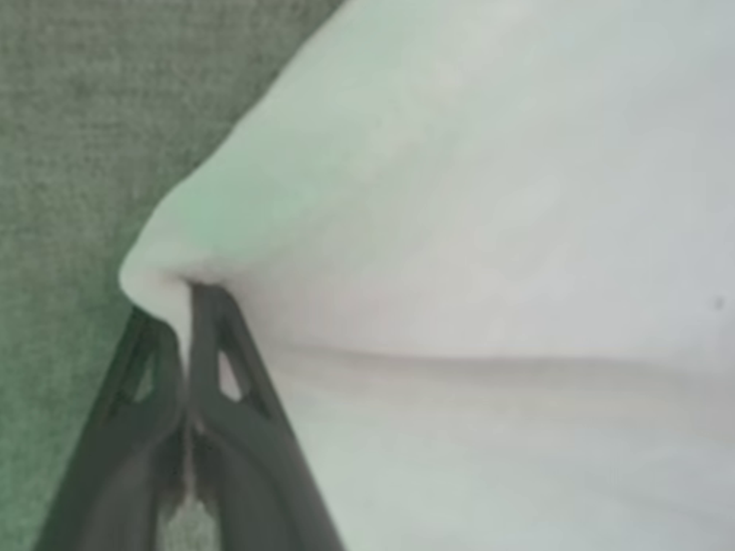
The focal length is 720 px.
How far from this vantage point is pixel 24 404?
3.22 inches

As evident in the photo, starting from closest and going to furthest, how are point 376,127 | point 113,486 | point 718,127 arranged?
point 113,486 < point 376,127 < point 718,127

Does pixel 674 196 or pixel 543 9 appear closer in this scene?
pixel 543 9

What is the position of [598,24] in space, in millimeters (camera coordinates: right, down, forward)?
(28, -31, 94)

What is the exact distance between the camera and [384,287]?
0.326 ft

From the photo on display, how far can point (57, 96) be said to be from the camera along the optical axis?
69 millimetres

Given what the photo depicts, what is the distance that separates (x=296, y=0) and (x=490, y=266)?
47mm

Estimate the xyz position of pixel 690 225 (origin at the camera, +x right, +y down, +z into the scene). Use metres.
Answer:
(0.046, -0.008, 0.116)

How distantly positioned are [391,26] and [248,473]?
0.168 ft

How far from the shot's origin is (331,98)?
0.272ft

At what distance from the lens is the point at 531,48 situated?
0.091 metres

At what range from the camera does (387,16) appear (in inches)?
3.19

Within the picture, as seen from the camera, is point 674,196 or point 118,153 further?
point 674,196

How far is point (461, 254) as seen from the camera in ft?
0.332

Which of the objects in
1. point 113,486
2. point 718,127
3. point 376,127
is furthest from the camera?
point 718,127

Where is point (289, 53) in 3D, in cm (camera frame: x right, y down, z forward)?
(-0.8, -2.5, 7.8)

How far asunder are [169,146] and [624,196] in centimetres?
6.5

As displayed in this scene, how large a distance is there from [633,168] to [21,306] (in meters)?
0.083

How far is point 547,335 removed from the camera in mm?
115

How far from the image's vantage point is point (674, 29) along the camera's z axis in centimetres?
10.0

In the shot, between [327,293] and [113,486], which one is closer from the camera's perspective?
[113,486]
